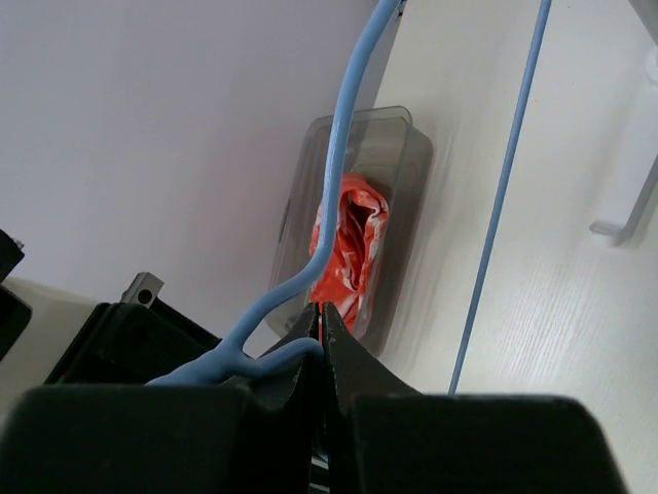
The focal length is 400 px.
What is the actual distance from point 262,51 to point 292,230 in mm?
338

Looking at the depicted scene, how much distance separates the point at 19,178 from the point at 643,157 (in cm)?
80.4

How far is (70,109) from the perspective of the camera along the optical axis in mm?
610

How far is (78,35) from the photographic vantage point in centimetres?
58.9

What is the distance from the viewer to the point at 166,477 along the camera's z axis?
2.9 centimetres

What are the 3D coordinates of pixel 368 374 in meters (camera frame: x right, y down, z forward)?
(0.008, 0.025, 0.082)

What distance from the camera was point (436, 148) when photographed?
0.641 m

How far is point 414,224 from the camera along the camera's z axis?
25.44 inches

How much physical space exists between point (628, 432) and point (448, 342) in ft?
0.726

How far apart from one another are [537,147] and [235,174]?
518 millimetres

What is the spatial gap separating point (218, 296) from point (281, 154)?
31.6 cm

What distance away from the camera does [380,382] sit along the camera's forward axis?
0.253 ft

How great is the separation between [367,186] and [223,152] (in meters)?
0.326

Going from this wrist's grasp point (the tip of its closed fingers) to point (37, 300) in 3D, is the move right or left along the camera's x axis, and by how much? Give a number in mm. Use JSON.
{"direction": "left", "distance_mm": 114}

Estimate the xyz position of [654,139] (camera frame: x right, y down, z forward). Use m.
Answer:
(0.313, -0.107, 0.383)

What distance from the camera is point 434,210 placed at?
0.622m

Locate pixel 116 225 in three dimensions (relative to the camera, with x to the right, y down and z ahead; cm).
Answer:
(-36.6, -4.3, 69.1)

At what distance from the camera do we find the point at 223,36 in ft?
2.269

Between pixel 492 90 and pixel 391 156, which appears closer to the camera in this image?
pixel 492 90

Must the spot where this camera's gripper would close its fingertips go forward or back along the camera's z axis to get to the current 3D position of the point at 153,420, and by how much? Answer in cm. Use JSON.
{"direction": "back", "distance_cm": 11.7}

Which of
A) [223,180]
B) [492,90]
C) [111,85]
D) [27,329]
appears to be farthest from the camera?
[223,180]

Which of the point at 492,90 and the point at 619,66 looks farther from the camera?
the point at 492,90

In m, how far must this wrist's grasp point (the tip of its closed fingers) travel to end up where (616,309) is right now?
0.385

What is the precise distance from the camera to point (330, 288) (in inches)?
28.29

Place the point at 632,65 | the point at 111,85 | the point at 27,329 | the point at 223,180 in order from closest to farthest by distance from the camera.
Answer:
1. the point at 27,329
2. the point at 632,65
3. the point at 111,85
4. the point at 223,180

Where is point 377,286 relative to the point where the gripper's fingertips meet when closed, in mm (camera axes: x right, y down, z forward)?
(83, 38, 502)
